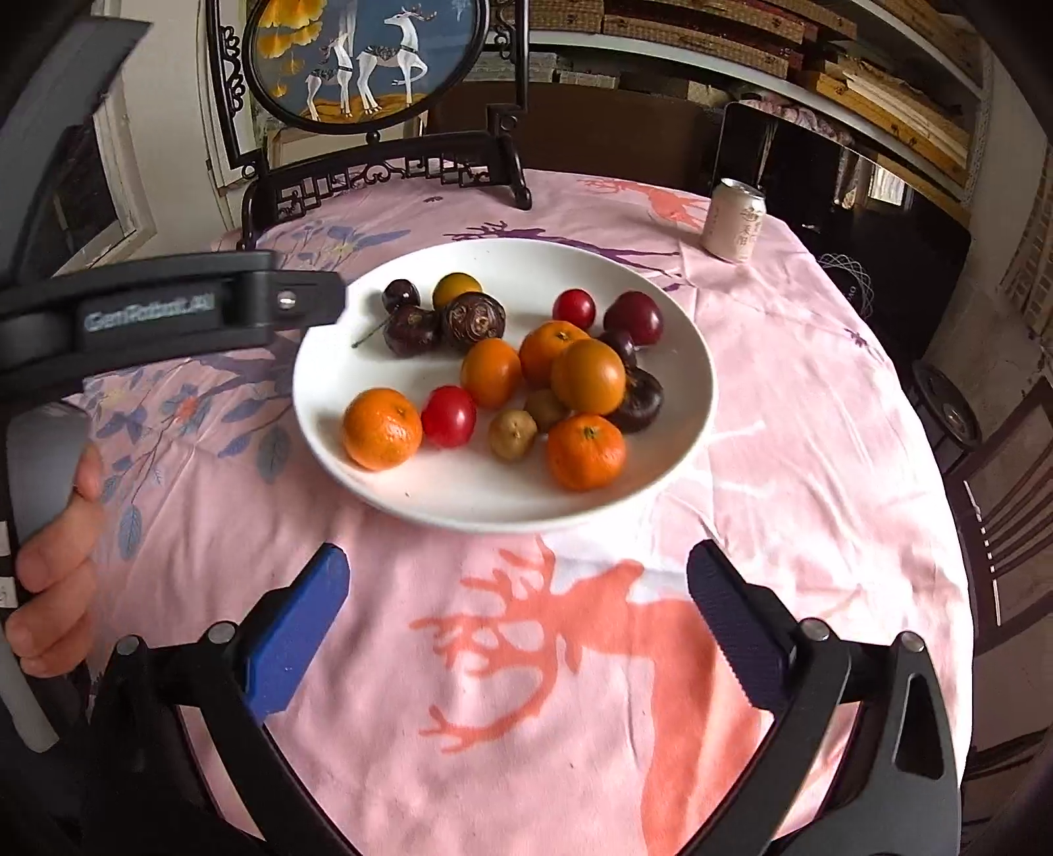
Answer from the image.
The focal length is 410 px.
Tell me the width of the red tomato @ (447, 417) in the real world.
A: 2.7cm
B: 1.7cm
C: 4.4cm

A: 2.7cm

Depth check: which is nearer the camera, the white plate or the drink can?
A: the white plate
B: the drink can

A: the white plate

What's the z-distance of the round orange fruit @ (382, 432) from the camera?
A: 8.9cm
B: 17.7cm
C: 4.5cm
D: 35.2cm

B: 17.7cm

